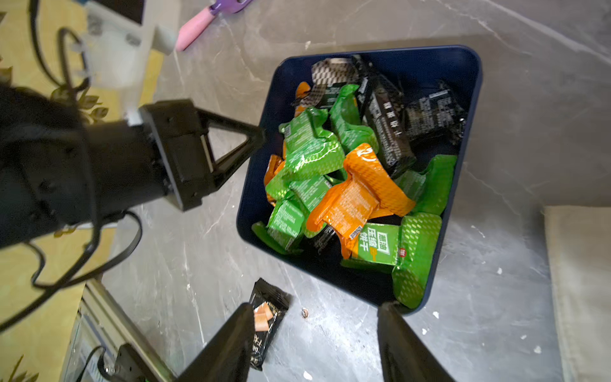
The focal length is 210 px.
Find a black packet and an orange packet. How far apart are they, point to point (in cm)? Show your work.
Black packet: at (378, 94), depth ≈ 17.8 cm
Orange packet: at (368, 196), depth ≈ 17.8 cm
Offset across the image ≈ 8.0 cm
Depth offset = 17.8 - 17.8 = 0.0 cm
Distance = √(offset across the image² + depth offset²) = √(8.0² + 0.0²) = 8.0 cm
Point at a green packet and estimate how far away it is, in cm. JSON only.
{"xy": [421, 226], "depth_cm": 16.4}
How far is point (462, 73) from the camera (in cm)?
17.1
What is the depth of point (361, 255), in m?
0.188
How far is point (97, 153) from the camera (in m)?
0.135
